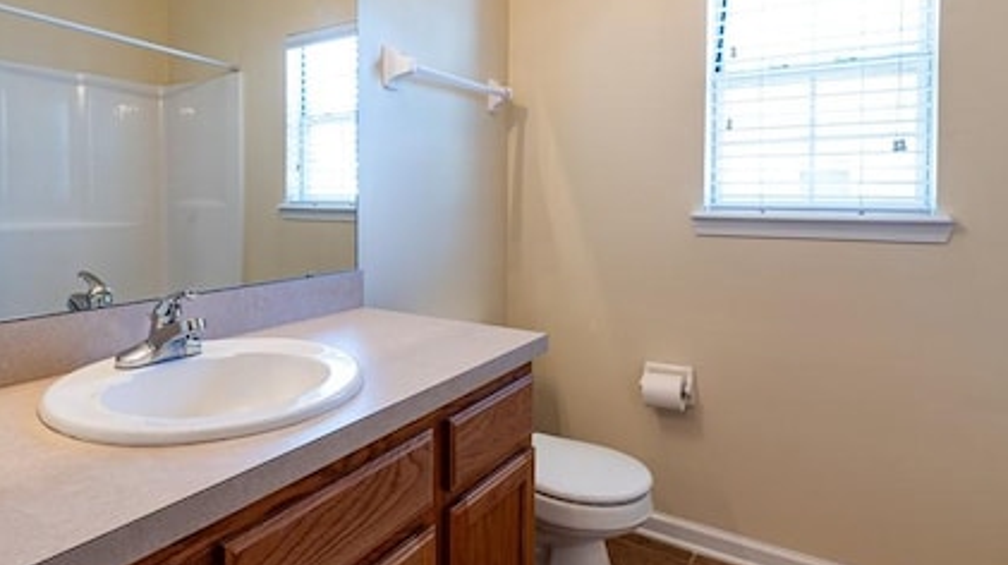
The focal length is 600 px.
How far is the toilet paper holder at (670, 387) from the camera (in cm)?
198.4
